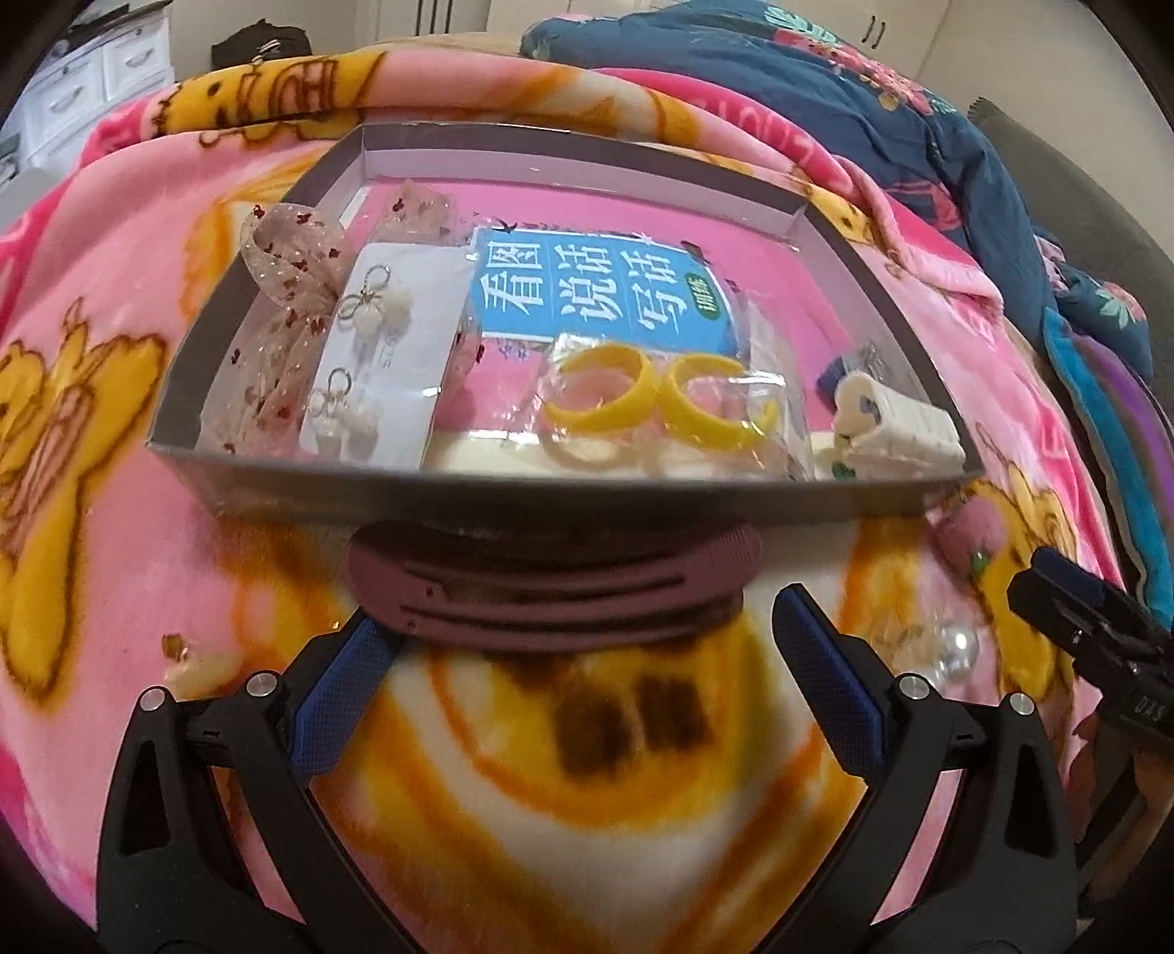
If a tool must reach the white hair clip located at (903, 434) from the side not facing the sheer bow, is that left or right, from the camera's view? right
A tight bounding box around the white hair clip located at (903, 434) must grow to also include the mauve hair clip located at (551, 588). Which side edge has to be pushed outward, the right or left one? left
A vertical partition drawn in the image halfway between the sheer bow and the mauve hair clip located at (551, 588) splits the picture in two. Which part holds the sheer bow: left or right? left
